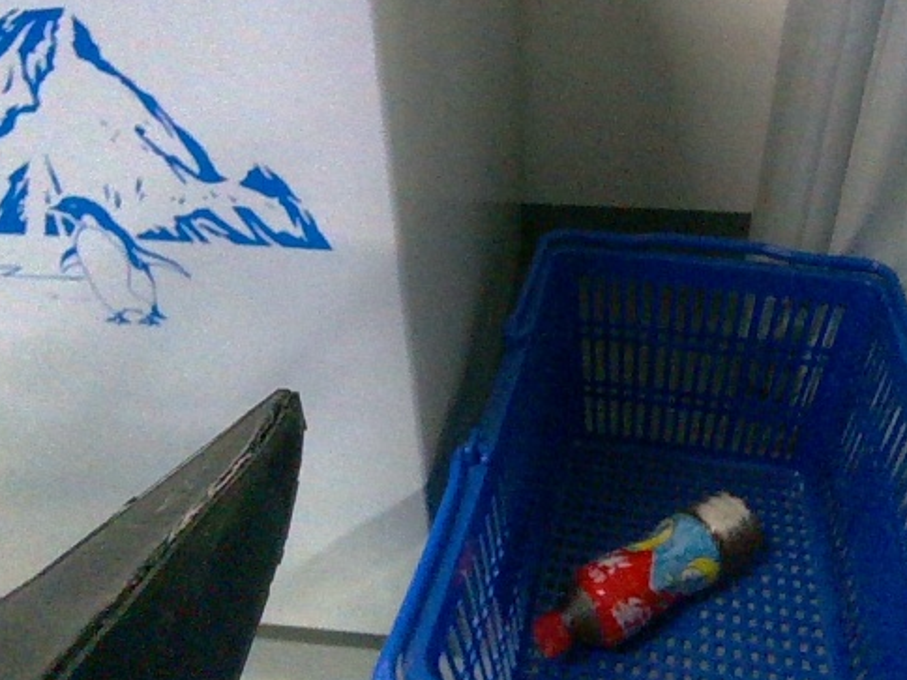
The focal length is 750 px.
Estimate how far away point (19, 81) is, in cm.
34.1
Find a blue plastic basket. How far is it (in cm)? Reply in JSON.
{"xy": [728, 338], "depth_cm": 71.3}
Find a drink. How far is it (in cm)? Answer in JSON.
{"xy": [649, 576], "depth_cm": 62.2}
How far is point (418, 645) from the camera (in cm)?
39.2
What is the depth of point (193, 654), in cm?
7.4
